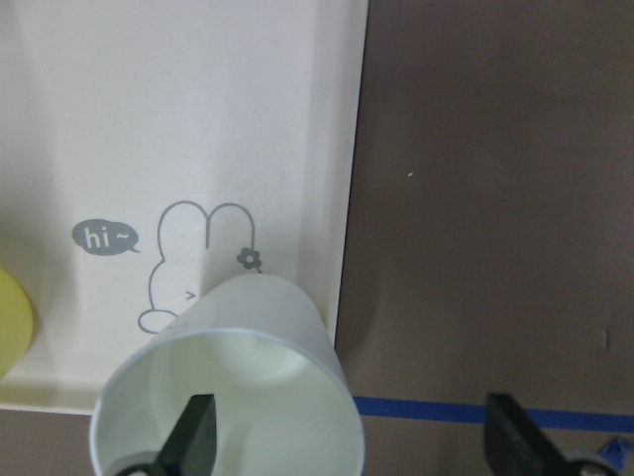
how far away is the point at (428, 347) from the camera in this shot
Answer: Looks like 217 mm.
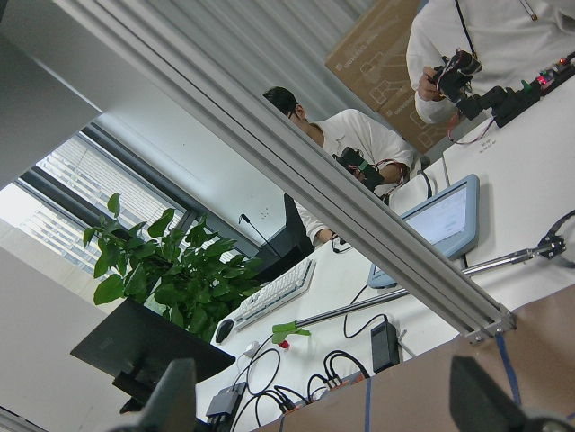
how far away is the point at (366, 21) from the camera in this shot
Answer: Looks like 2637 mm.
